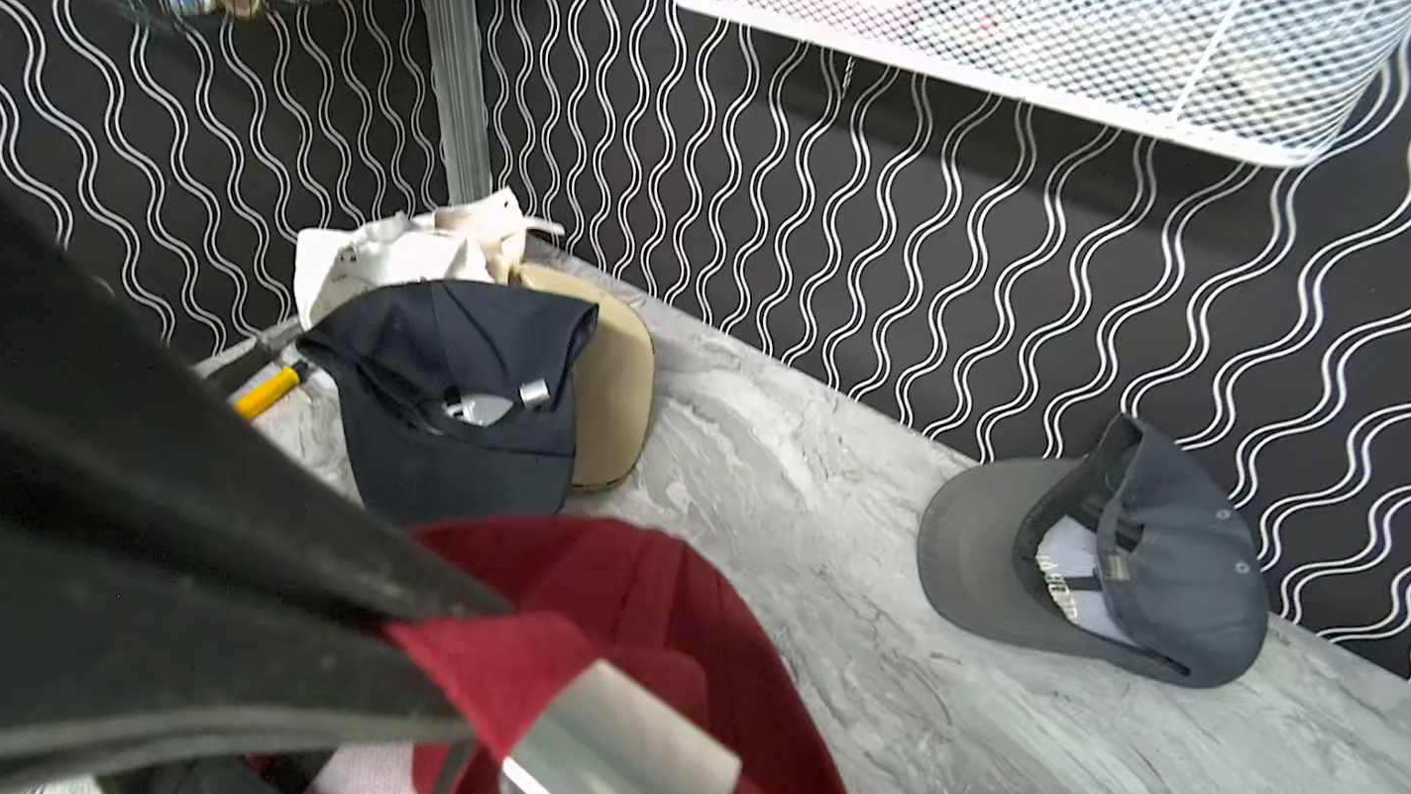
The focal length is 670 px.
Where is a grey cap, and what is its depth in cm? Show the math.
Position in the image: (1177, 570)
Opposite edges: (1074, 654), (1132, 418)
Size in pixels = sqrt((1132 - 1074)**2 + (654 - 418)**2) = 243 px
True size ~ 19.7 cm
Depth = focal length * true size / size in pixels = 670 * 19.7 / 243 = 54.3 cm
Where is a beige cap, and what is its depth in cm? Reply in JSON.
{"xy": [616, 364], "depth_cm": 61.9}
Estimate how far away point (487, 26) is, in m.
0.79
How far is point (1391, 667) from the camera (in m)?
0.51
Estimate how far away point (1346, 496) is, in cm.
48.0
